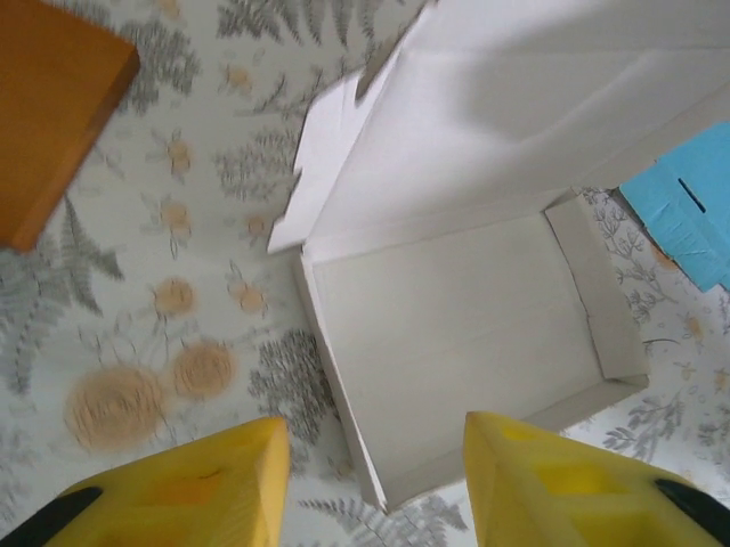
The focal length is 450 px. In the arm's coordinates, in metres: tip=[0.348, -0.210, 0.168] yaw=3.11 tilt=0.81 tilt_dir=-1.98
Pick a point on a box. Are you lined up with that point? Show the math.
Box: pixel (456, 331)
Going straight down, the gripper lands at: (272, 418)
Gap right in the picture ≈ 0.111 m
Gap up in the picture ≈ 0.050 m
Picture right, in the arm's axes = (cos(yaw), sin(yaw)) = (cos(3.11), sin(3.11)) = (-1.000, 0.032)
Picture up, in the arm's axes = (-sin(yaw), cos(yaw)) = (-0.032, -1.000)
Move = gap right × picture right + gap up × picture up = 0.111 × (-1.000, 0.032) + 0.050 × (-0.032, -1.000) = (-0.113, -0.046) m
New position = tip + move = (0.348, -0.210) + (-0.113, -0.046) = (0.235, -0.256) m
Distance to move = √((-0.113)² + (-0.046)²) = 0.122 m
Lined up (within 0.02 m)? 0.122 ≥ 0.02, so no
